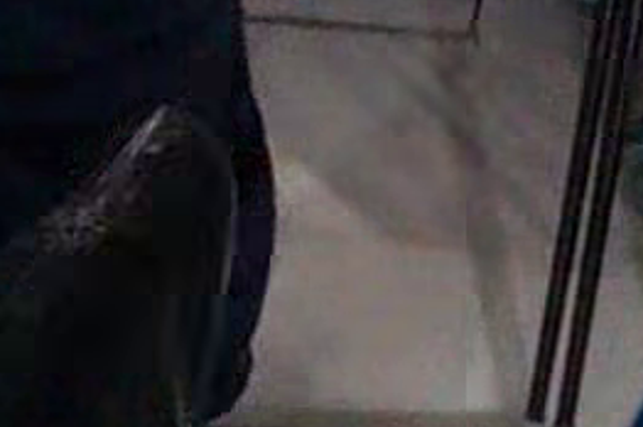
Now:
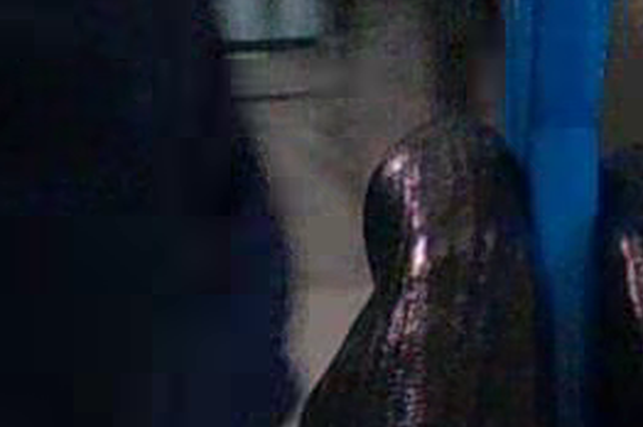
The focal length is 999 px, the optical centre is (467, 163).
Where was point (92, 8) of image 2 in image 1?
moved
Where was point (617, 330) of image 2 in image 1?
on the gripper
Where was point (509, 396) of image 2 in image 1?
on the gripper
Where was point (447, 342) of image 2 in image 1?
on the gripper
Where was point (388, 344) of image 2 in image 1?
on the gripper
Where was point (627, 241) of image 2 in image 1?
on the gripper
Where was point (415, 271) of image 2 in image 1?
on the gripper
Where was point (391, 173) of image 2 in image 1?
on the gripper
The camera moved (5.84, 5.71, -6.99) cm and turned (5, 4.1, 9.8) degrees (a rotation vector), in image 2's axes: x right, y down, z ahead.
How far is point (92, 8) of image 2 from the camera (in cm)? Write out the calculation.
Match in image 1: it moved, so can't triangulate
Depth ≈ 26.2 cm
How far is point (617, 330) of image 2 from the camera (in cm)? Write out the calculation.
Match in image 1: it moves with the camera, so can't triangulate
Depth ≈ 7.1 cm
